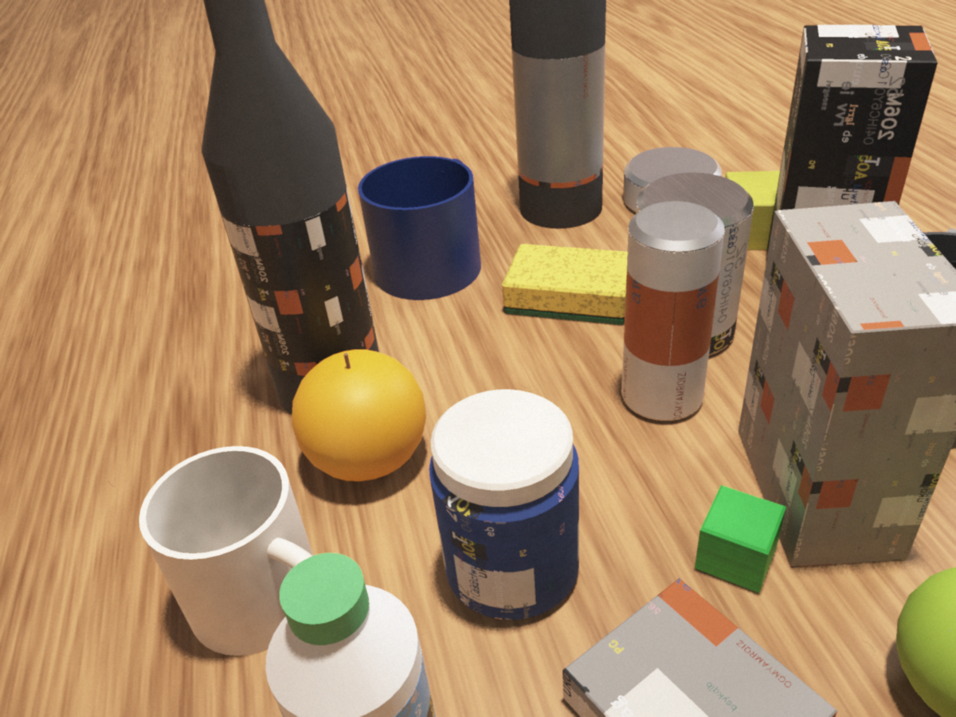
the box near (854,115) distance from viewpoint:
51.8 centimetres.
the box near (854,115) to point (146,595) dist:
51.5 centimetres.
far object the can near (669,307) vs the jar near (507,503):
The can.
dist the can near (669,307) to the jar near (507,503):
16.9 centimetres.
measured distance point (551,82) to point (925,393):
39.5 centimetres.
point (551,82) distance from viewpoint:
64.4 centimetres.
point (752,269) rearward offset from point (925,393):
29.6 centimetres.
